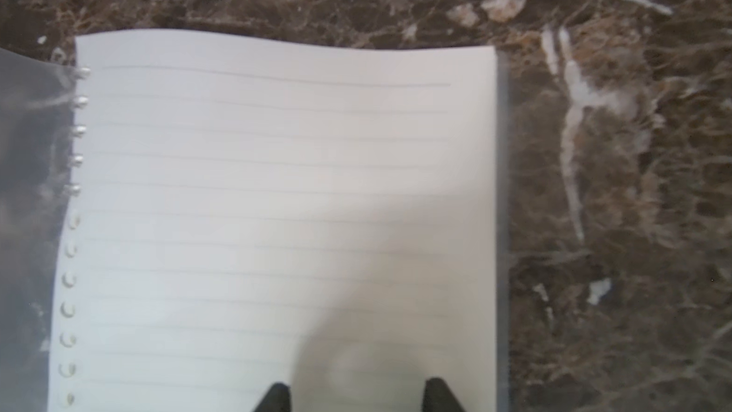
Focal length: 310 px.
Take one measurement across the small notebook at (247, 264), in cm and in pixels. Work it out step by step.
Actual size ~ 16.4 cm
Endpoints: (57, 264), (494, 266)
Size in the image = sqrt((494 - 57)**2 + (266 - 264)**2) = 437 px
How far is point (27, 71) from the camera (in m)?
0.14
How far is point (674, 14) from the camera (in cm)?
10.5
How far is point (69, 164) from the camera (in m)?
0.13
